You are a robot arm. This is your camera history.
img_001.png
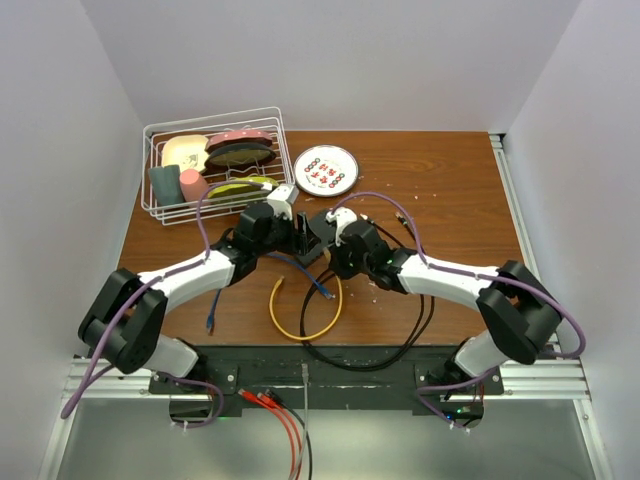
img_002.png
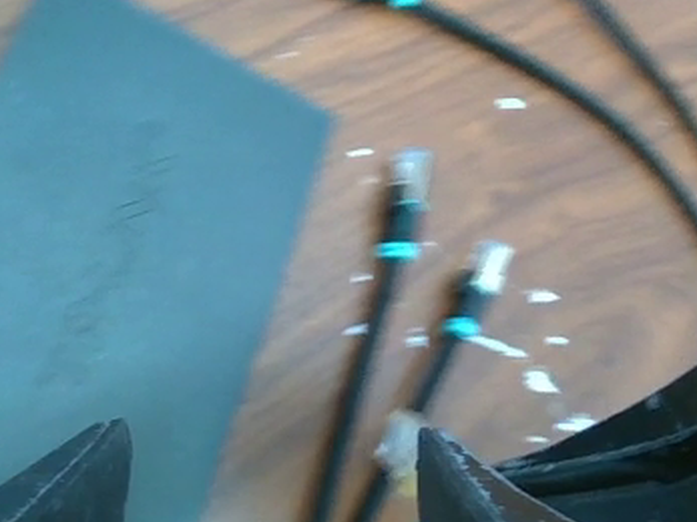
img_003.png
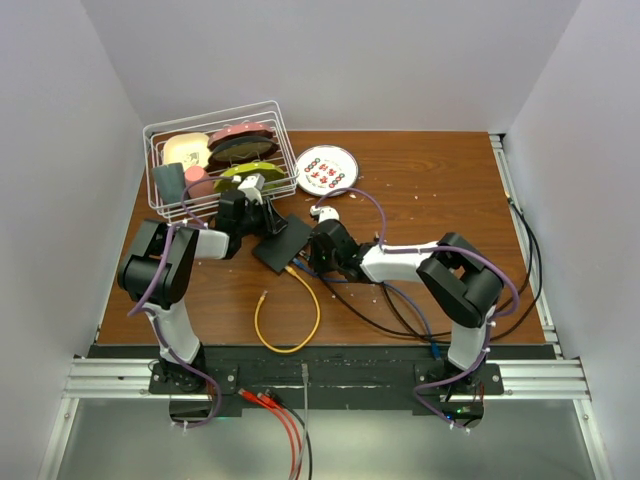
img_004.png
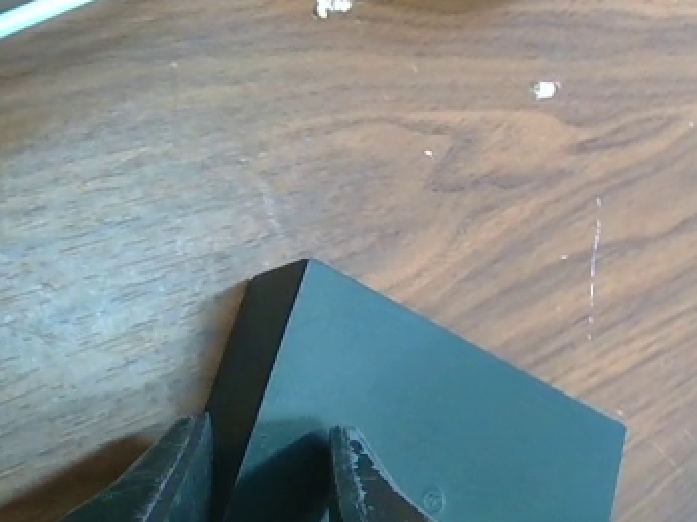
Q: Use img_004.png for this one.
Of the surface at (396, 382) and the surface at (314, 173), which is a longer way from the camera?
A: the surface at (314, 173)
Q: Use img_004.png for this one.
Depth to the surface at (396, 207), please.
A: approx. 0.200 m
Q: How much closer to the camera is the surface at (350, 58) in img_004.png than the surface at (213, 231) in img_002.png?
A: 0.035 m
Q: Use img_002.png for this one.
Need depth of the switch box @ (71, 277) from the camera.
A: approx. 0.211 m
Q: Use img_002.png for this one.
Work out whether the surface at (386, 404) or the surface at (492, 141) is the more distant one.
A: the surface at (492, 141)
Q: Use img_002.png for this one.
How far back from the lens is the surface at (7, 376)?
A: approx. 0.197 m
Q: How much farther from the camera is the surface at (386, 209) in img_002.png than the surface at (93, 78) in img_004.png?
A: 0.133 m
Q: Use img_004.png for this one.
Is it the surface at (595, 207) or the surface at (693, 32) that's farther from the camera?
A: the surface at (693, 32)
